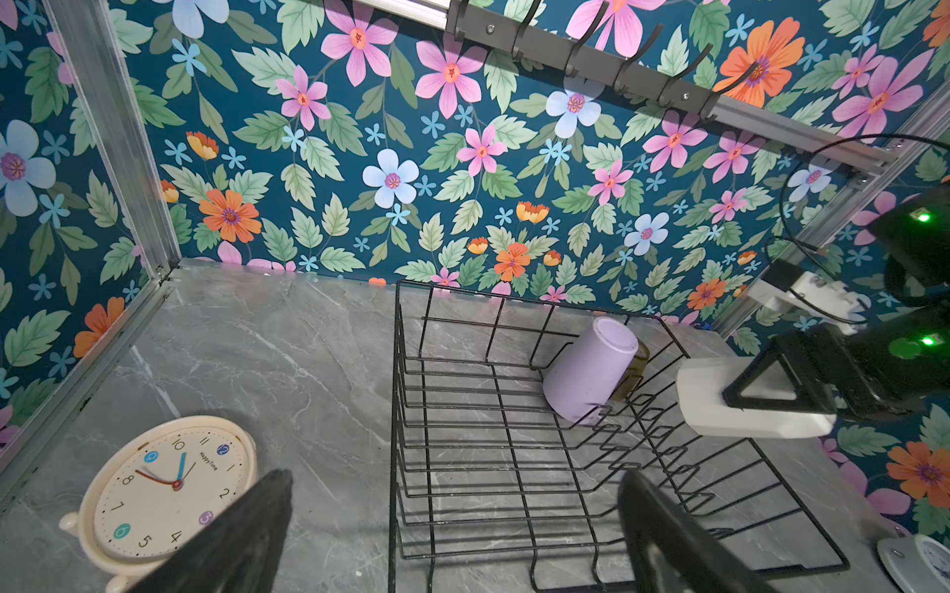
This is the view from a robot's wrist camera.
How far away from the viewer does the round cream clock near [173, 478] sit (centimeters)? Answer: Approx. 30.5 cm
Give me the range from the camera to the lilac tumbler near [582, 379]. In centimeters, please. Answer: Approx. 44.0 cm
Tell me which way, left or right, the TCP should go for the lilac tumbler near [582, 379]. Answer: Right
Say whether the round cream clock near [173, 478] is left of the gripper. Answer: Yes
